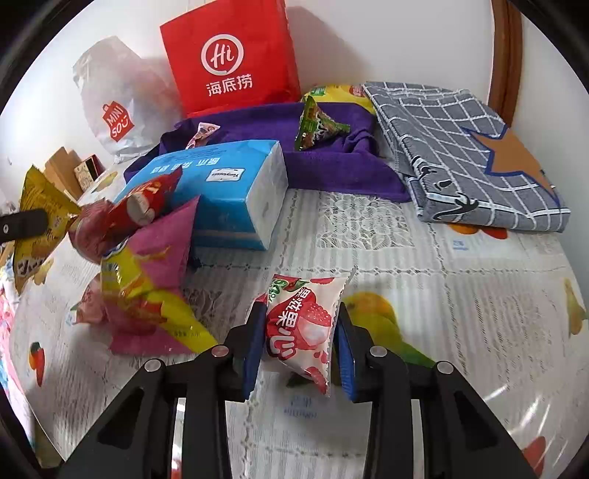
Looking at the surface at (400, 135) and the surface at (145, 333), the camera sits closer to the surface at (145, 333).
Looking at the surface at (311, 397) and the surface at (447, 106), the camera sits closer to the surface at (311, 397).
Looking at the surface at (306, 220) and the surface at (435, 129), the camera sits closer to the surface at (306, 220).
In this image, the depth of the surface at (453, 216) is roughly 155 mm.
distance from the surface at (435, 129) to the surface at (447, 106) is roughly 102 mm
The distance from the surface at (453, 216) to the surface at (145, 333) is 250 mm.
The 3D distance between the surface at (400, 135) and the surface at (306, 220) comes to 136 mm.
